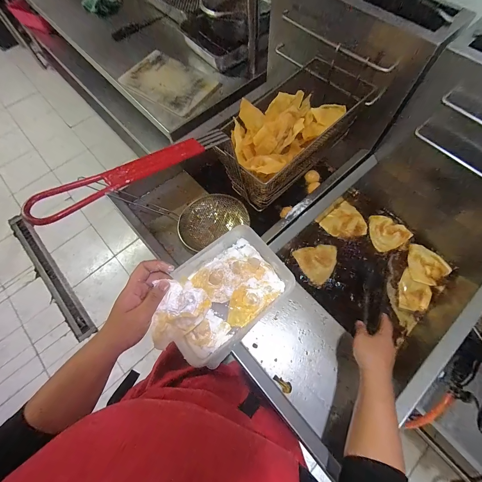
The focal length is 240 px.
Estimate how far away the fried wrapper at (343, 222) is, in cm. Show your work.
Edge pixels: (337, 204), (365, 235)
Real size ≈ 12.3 cm
Size in pixels = √((365 - 337)² + (235 - 204)²) = 42 px
Depth = focal length × real size / size in pixels = 240 × 12.3 / 42 = 70.3 cm
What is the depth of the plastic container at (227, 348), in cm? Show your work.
Edge pixels: (271, 249), (176, 345)
Real size ≈ 26.5 cm
Size in pixels = √((271 - 176)² + (345 - 249)²) = 135 px
Depth = focal length × real size / size in pixels = 240 × 26.5 / 135 = 47.1 cm
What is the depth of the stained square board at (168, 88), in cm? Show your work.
Edge pixels: (117, 80), (219, 86)
Real size ≈ 34.3 cm
Size in pixels = √((219 - 117)² + (86 - 80)²) = 102 px
Depth = focal length × real size / size in pixels = 240 × 34.3 / 102 = 80.7 cm
